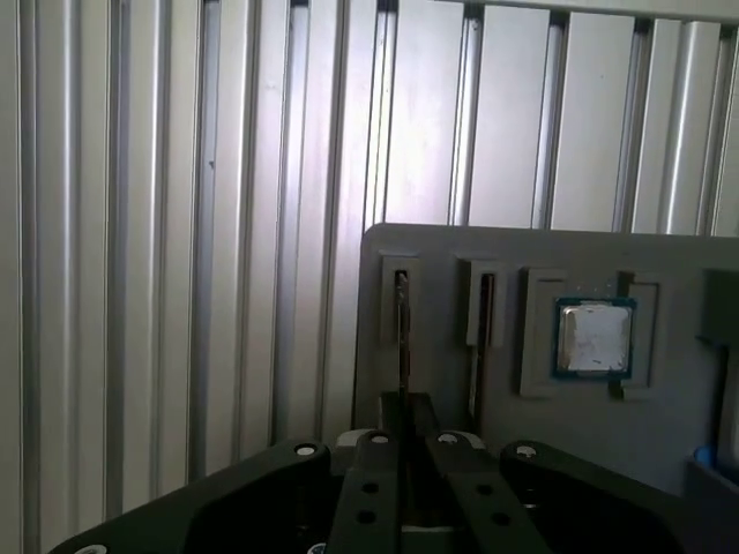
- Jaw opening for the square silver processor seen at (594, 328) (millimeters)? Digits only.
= 32
